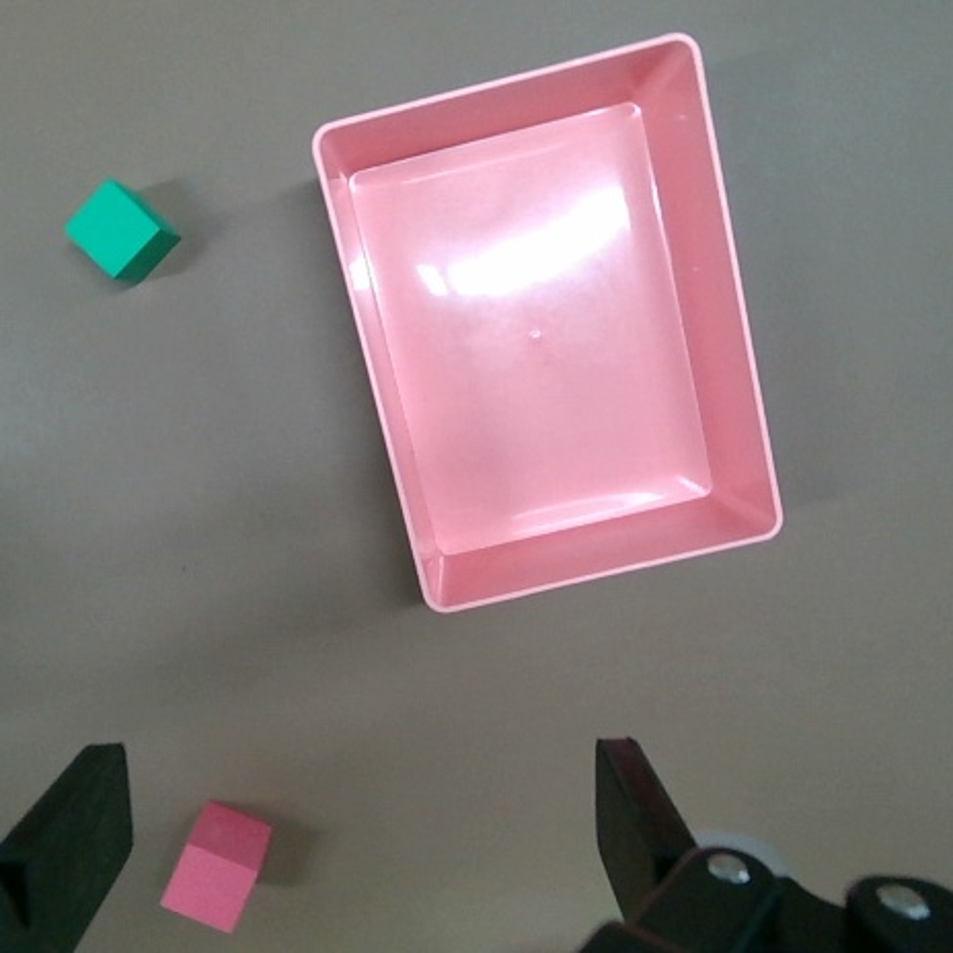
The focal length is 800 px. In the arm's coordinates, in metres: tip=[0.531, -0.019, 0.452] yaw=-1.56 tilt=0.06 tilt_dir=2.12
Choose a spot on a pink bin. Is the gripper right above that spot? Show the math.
Pink bin: pixel (596, 565)
Going straight down, the gripper lands at: (423, 456)
Offset right in the image ≈ 0.120 m
Offset up in the image ≈ -0.067 m
Image right, in the arm's axes = (cos(yaw), sin(yaw)) = (cos(-1.56), sin(-1.56)) = (0.011, -1.000)
Image up, in the arm's axes = (-sin(yaw), cos(yaw)) = (1.000, 0.011)
Move = offset right × image right + offset up × image up = 0.120 × (0.011, -1.000) + (-0.067) × (1.000, 0.011) = (-0.066, -0.121) m
Target = tip + move = (0.531, -0.019) + (-0.066, -0.121) = (0.465, -0.140) m
Distance to move = √((-0.066)² + (-0.121)²) = 0.138 m
Lined up (within 0.02 m)? 0.138 ≥ 0.02, so no
